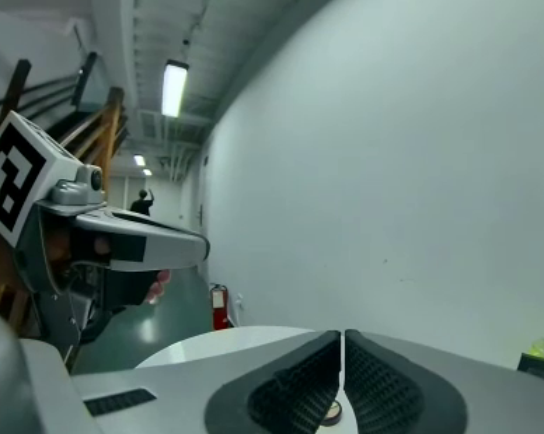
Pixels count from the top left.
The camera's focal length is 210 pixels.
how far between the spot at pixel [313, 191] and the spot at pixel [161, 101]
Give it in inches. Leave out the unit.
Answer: 102.8
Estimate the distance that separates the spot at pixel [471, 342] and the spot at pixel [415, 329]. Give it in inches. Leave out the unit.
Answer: 5.6
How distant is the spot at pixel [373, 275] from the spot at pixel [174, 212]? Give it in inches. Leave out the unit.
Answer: 229.0
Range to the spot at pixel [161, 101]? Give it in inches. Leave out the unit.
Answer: 97.8
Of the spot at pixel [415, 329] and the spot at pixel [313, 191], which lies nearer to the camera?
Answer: spot at pixel [415, 329]
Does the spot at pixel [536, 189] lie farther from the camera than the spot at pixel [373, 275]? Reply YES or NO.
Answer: NO
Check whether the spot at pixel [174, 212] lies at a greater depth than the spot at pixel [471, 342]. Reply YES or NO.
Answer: YES
